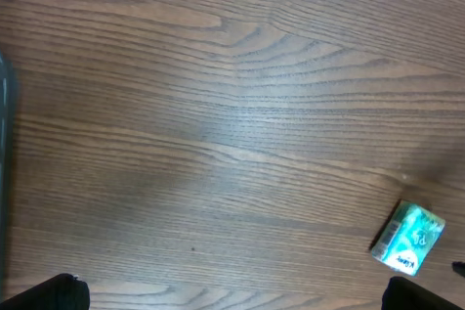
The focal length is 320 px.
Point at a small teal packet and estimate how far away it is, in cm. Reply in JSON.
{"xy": [412, 230], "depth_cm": 35.3}
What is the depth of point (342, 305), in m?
0.39
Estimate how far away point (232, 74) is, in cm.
31.9
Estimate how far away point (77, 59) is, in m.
0.29
